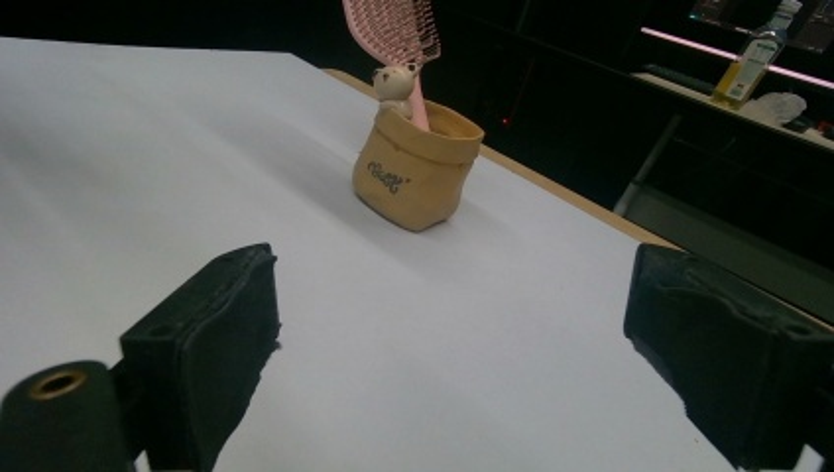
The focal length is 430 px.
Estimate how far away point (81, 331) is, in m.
0.180
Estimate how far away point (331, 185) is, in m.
0.345
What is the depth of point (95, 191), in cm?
25.7
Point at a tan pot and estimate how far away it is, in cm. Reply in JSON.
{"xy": [412, 166], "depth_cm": 29.2}
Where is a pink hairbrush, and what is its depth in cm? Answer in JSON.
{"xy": [390, 24], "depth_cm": 31.2}
